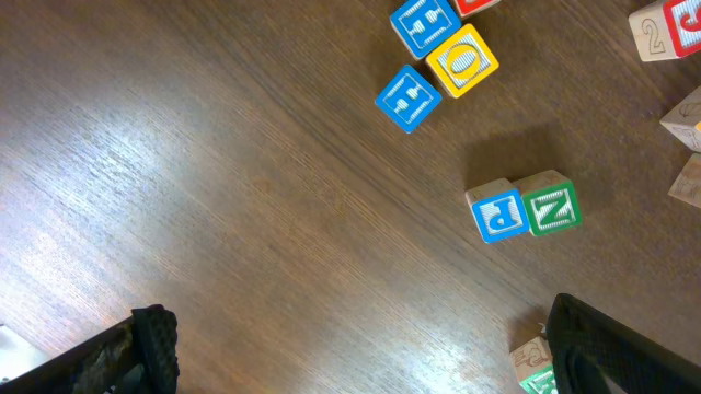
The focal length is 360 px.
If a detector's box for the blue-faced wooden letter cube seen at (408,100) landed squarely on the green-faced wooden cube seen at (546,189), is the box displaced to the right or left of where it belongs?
Right.
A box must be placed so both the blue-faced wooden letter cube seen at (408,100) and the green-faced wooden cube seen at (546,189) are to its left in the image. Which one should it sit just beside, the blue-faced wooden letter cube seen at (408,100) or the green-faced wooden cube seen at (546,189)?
The green-faced wooden cube.
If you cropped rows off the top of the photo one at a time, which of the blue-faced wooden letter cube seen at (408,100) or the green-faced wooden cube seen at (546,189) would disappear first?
The blue-faced wooden letter cube.
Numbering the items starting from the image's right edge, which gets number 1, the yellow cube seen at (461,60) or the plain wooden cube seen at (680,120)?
The plain wooden cube.
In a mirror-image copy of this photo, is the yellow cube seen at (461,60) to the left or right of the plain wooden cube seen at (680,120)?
Right.
